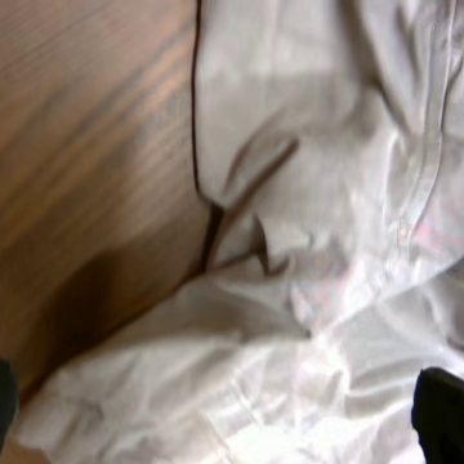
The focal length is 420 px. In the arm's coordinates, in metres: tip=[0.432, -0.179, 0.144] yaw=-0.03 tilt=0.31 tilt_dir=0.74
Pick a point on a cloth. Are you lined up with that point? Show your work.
Cloth: at (395, 120)
Spot straight below the gripper: (157, 231)
Error right in the image ≈ 0.144 m
Error up in the image ≈ 0.062 m
Image right, in the arm's axes = (cos(yaw), sin(yaw)) = (cos(-0.03), sin(-0.03)) = (1.000, -0.030)
Image up, in the arm's axes = (-sin(yaw), cos(yaw)) = (0.030, 1.000)
Move = error right × image right + error up × image up = 0.144 × (1.000, -0.030) + 0.062 × (0.030, 1.000) = (0.146, 0.058) m
New position = tip + move = (0.432, -0.179) + (0.146, 0.058) = (0.578, -0.121) m
Distance to move = √(0.146² + 0.058²) = 0.157 m
Lined up (within 0.02 m)? 0.157 ≥ 0.02, so no
